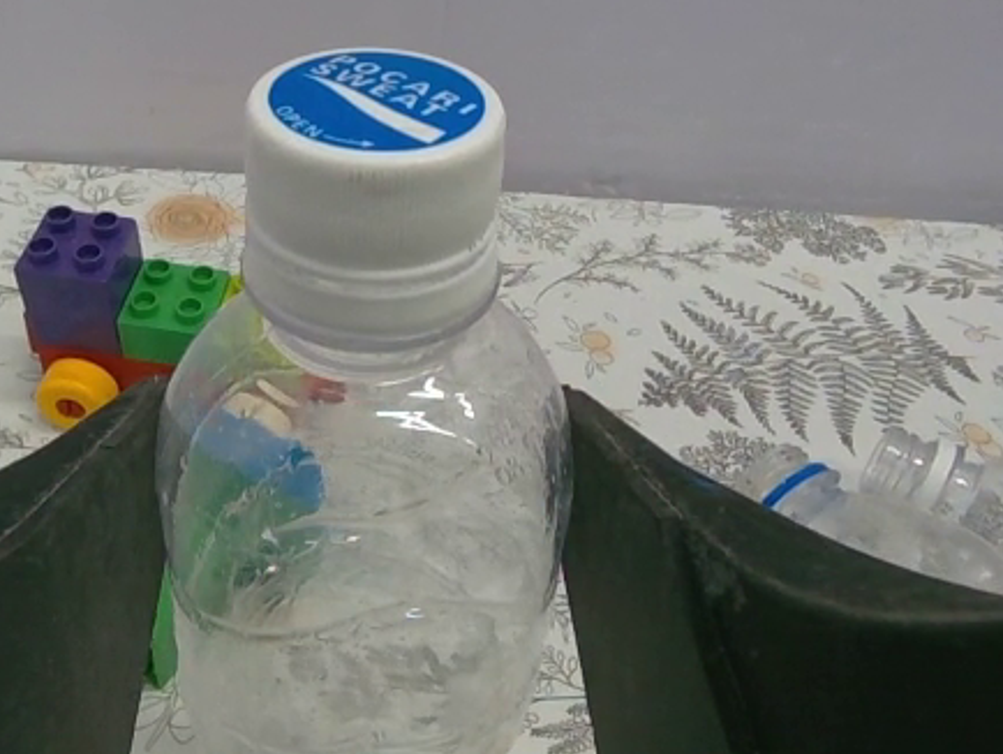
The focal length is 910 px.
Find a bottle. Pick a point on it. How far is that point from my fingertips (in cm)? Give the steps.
Where the fingertips would meet: at (366, 407), depth ≈ 14.9 cm
Bottle: at (363, 461), depth ≈ 11.0 cm
Ahead = object depth - fingertip depth = 11.0 - 14.9 = -3.9 cm
Right of the fingertips ≈ 0.0 cm
Down from the fingertips ≈ 0.2 cm
Straight-line distance = √(ahead² + right² + down²) = √((-3.9)² + 0.0² + 0.2²) = 3.9 cm
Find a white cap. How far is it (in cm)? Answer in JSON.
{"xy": [375, 149], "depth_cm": 9.1}
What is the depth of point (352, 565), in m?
0.114
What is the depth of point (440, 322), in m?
0.103
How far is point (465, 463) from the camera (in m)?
0.113
